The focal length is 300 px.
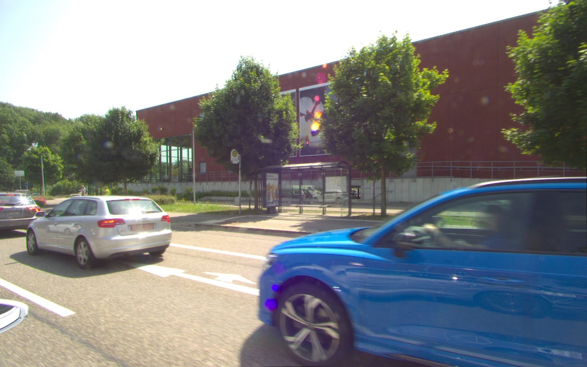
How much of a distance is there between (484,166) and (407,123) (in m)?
12.4

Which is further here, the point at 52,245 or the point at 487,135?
the point at 487,135

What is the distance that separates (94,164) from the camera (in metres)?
24.9

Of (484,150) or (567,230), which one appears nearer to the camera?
(567,230)

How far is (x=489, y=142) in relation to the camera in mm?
20998

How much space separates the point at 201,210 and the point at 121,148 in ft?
36.8

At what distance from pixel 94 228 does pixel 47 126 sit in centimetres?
9770

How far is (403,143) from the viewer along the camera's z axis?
46.6ft

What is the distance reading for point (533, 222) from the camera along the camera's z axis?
6.36 ft

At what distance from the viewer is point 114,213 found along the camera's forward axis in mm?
5941

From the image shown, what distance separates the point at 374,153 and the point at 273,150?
5.93m

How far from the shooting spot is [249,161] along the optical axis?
1677 cm

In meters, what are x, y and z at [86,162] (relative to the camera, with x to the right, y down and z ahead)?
(-17.93, -2.18, 25.94)

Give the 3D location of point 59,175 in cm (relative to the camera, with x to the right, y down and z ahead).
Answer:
(-3568, -203, 4566)

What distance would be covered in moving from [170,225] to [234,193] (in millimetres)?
23847

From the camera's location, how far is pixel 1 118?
229ft

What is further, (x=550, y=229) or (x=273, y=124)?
(x=273, y=124)

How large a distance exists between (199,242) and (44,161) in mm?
43614

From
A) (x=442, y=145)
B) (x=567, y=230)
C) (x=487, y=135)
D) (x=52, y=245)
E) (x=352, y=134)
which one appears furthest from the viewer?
(x=442, y=145)

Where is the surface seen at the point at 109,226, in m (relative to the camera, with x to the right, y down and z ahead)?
(-3.58, 0.70, 5.83)

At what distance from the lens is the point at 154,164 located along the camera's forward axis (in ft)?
88.5

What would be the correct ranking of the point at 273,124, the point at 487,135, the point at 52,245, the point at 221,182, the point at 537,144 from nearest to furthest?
the point at 52,245 → the point at 537,144 → the point at 273,124 → the point at 487,135 → the point at 221,182

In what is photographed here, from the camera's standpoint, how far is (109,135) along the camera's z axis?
79.6ft
